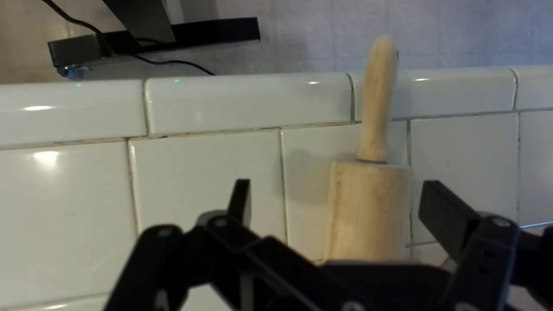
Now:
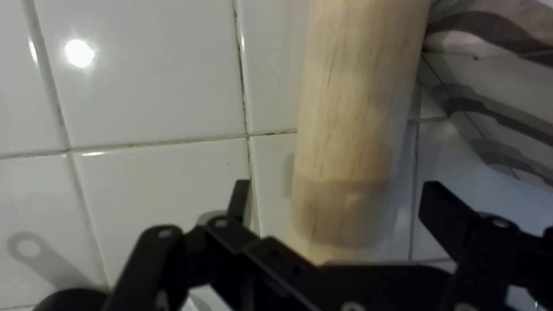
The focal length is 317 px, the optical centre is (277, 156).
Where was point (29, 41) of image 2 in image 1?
out of view
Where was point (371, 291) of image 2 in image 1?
on the gripper
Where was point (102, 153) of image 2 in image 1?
out of view
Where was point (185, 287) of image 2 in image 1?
on the gripper
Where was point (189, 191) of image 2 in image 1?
out of view
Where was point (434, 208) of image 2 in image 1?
on the gripper
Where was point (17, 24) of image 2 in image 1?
out of view
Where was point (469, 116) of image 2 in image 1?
out of view
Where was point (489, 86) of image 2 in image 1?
out of view
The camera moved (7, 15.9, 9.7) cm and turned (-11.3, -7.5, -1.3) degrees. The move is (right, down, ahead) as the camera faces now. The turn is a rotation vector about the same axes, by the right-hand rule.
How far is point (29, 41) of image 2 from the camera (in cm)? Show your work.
In image 1: out of view, so can't triangulate
Depth by eye ≈ 18.0 cm
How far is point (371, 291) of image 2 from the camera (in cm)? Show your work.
In image 1: it moves with the camera, so can't triangulate
Depth by eye ≈ 8.4 cm
